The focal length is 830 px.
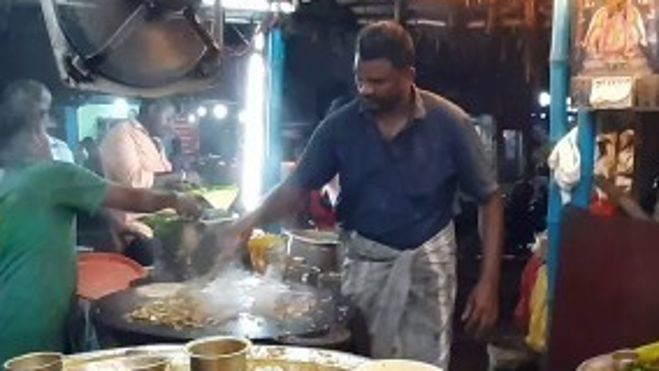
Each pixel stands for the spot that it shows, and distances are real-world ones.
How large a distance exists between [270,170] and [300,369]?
25.8ft

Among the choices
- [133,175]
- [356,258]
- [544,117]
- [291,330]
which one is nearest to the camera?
[291,330]

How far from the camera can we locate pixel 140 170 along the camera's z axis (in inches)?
346

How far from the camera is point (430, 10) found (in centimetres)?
955

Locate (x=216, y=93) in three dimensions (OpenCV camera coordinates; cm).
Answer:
(-163, -133, 1237)

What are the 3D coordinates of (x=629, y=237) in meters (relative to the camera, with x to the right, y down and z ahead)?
(1.82, 0.31, 4.87)

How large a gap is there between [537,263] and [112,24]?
4.81m

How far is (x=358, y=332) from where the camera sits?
16.1ft

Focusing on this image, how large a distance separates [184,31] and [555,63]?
9.78 ft

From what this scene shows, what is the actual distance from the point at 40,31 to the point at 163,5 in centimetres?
650

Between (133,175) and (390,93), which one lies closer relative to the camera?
(390,93)

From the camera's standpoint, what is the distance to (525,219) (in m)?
11.6

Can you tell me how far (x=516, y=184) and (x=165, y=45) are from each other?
8.11 m

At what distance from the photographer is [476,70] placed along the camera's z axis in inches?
412

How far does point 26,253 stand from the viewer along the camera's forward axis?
515cm

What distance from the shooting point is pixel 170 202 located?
5.21m

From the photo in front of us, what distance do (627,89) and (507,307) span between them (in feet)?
17.8

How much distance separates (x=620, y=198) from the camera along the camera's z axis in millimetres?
5728

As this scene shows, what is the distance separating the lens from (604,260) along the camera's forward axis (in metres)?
5.06

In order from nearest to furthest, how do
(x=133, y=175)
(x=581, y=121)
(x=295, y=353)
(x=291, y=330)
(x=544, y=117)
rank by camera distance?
(x=295, y=353), (x=291, y=330), (x=581, y=121), (x=133, y=175), (x=544, y=117)

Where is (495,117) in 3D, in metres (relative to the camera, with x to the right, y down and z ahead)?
(2.50, -1.02, 12.34)

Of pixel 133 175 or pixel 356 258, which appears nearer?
pixel 356 258
